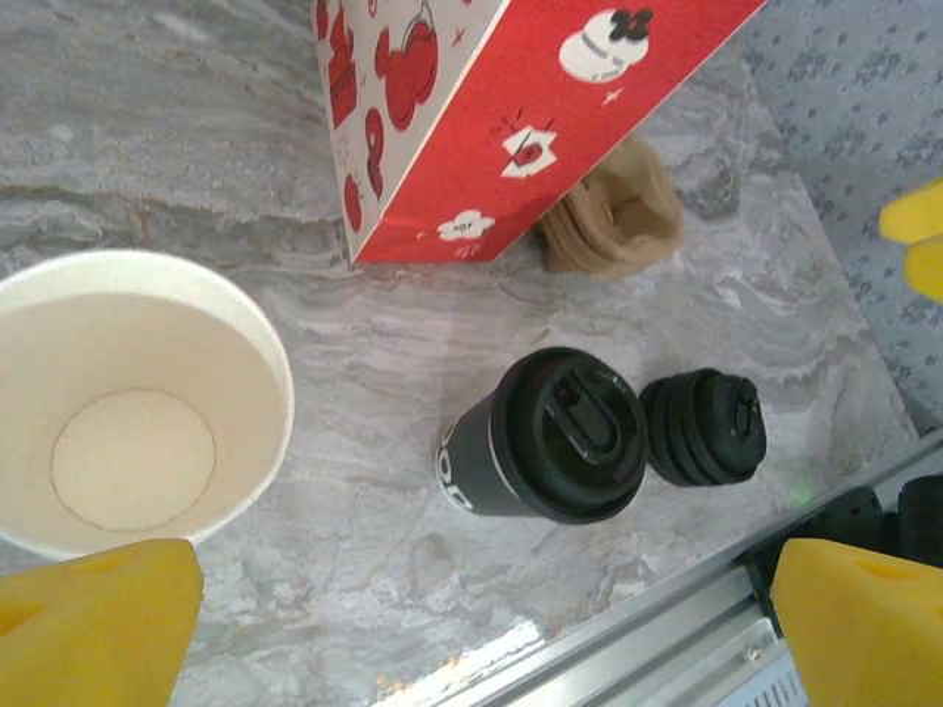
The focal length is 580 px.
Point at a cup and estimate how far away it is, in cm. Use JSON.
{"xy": [551, 448], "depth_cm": 26.6}
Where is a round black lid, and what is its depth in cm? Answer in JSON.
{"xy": [728, 413], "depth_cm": 41.4}
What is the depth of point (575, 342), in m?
0.452
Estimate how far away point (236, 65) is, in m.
0.390
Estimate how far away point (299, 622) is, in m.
0.302
